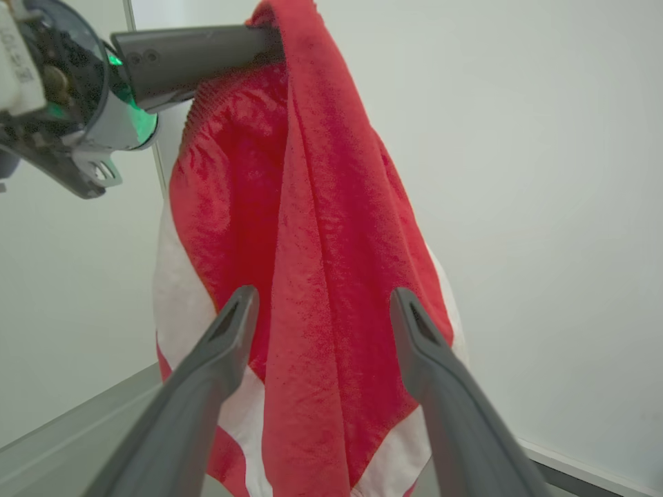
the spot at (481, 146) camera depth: 49.5 cm
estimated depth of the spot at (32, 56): 10.5 cm
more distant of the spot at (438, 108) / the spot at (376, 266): the spot at (438, 108)
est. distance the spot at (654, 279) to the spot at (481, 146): 27.9 cm
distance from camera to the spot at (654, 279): 40.7 cm
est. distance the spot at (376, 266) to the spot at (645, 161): 43.7 cm
